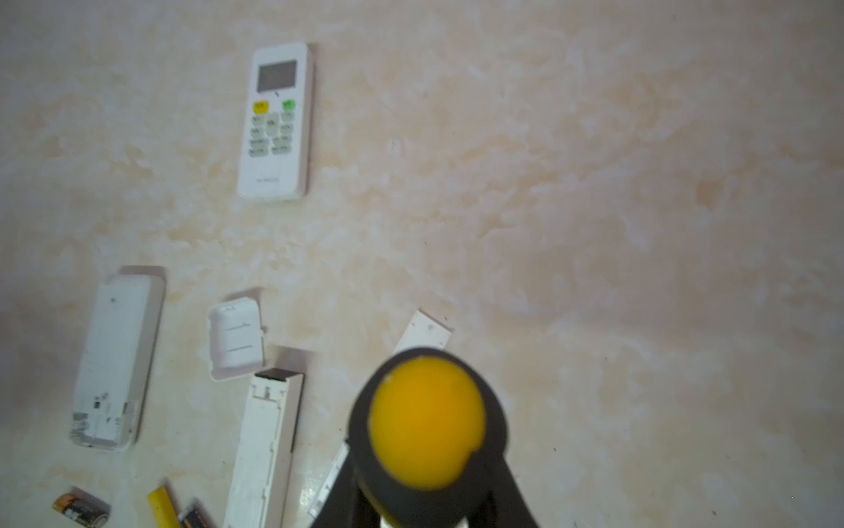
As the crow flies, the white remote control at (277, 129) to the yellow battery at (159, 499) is 277 mm.
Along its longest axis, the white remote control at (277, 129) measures 134 mm.
